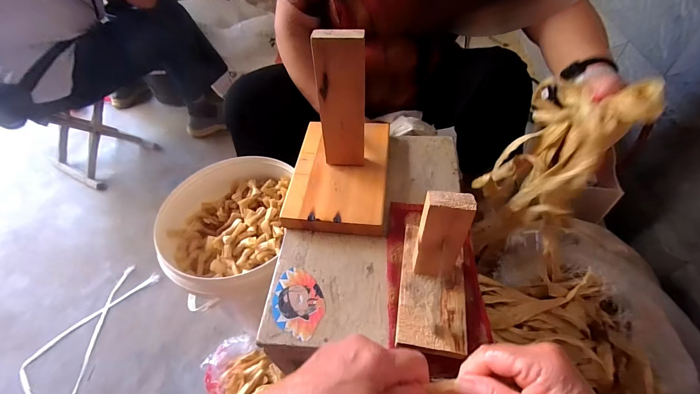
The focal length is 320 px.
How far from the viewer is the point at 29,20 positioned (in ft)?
2.821

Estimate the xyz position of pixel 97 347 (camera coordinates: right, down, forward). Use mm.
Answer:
(-637, 380, 800)

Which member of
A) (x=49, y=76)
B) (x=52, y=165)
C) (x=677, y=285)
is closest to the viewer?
(x=677, y=285)

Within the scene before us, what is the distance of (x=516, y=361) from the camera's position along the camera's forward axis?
0.719ft

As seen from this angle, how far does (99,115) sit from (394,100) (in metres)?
1.048

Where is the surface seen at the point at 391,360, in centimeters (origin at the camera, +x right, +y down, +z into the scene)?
(3.0, 11.9, 23.2)

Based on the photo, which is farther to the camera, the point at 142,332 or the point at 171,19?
the point at 171,19

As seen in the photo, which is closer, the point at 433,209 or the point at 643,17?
the point at 433,209

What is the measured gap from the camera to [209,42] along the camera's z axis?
114.7cm

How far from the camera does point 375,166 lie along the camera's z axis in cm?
48.3

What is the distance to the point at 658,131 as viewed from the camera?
2.458 feet

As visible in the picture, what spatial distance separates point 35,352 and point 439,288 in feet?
3.369

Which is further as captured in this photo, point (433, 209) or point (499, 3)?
point (499, 3)

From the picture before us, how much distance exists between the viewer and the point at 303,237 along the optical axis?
43.8cm

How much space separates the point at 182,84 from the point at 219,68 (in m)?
0.152

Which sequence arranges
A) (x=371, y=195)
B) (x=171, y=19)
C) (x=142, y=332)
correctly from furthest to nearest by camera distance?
1. (x=171, y=19)
2. (x=142, y=332)
3. (x=371, y=195)

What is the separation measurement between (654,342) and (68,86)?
1491mm

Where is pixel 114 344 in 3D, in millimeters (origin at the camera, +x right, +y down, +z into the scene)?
(-595, 372, 802)

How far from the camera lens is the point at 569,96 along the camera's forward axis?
1.539ft

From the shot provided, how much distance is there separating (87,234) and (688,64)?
65.15 inches

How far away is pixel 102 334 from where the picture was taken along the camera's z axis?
0.820 metres

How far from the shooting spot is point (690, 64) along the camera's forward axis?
0.681 meters

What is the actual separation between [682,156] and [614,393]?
1.748 ft
